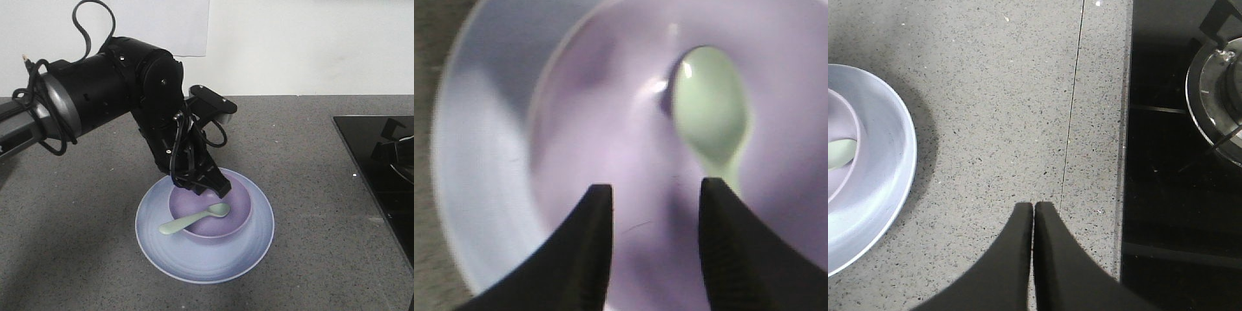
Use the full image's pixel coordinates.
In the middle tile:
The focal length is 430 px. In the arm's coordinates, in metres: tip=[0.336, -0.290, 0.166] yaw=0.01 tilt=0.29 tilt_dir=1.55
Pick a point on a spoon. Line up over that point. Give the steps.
Spoon: pixel (711, 107)
Going straight down, the gripper lands at: (648, 153)
Gap right in the image ≈ 0.027 m
Gap up in the image ≈ 0.022 m
Image right, in the arm's axes = (cos(yaw), sin(yaw)) = (cos(0.01), sin(0.01)) = (1.000, 0.010)
Image up, in the arm's axes = (-sin(yaw), cos(yaw)) = (-0.010, 1.000)
Move = gap right × image right + gap up × image up = 0.027 × (1.000, 0.010) + 0.022 × (-0.010, 1.000) = (0.027, 0.022) m
New position = tip + move = (0.336, -0.290) + (0.027, 0.022) = (0.363, -0.268) m
Distance to move = √(0.027² + 0.022²) = 0.035 m
Lined up to begin with (within 0.02 m)? 0.035 ≥ 0.02, so no
